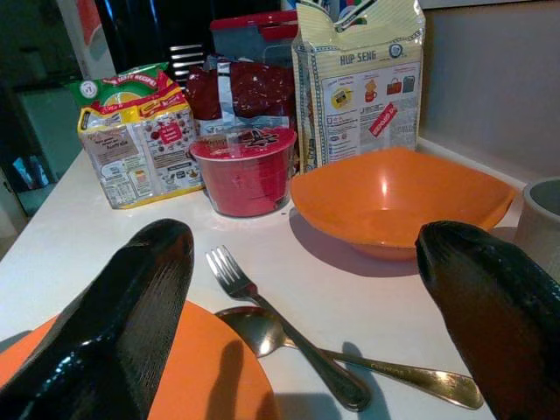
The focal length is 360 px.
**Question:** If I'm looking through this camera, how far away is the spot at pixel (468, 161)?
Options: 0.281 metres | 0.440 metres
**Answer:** 0.440 metres

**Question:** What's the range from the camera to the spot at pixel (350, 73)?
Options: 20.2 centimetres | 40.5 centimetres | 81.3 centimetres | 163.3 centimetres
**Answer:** 40.5 centimetres

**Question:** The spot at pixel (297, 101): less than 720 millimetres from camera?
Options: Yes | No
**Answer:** Yes

